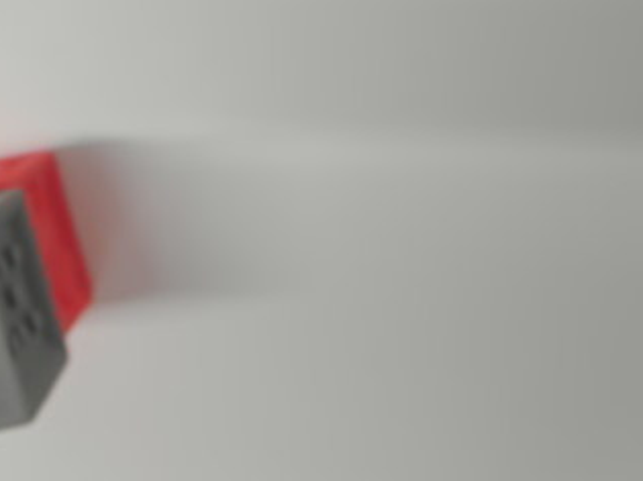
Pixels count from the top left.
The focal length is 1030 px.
In three-dimensional space, how far apart are the spot at 356,382 and the spot at 147,249? No need to be exact. Say it as you would aloud. nine centimetres
Is the spot at 66,378 out past 90 centimetres from the camera? Return a boolean. false
Would you say the spot at 501,304 lies more than 70 centimetres from where the camera is? Return a boolean. false
Estimate the distance between the camera and the spot at 356,382. No need to be exact. Say it as you would aloud. thirty-seven centimetres
What's the distance from my viewpoint to the spot at 243,27? No need to be exact. Say it as you would aloud. thirty-five centimetres
what is distance of the spot at 147,249 to the camera
No need to be exact. Say it as you would aloud. thirty-six centimetres
camera to the spot at 274,276 distance pls
No need to be exact. Say it as you would aloud. thirty-six centimetres
